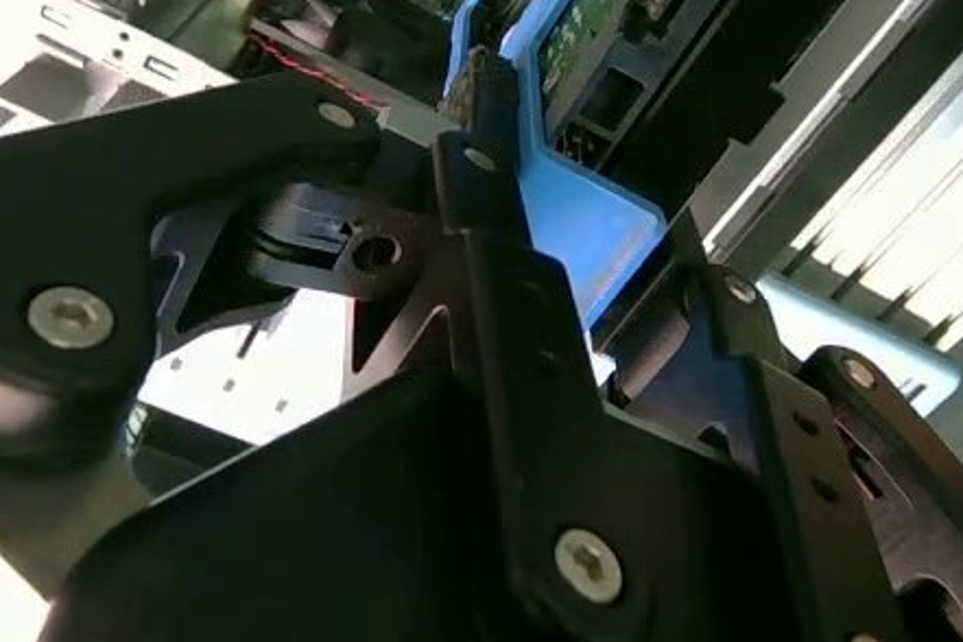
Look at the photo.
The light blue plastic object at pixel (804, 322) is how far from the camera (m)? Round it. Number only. 0.53
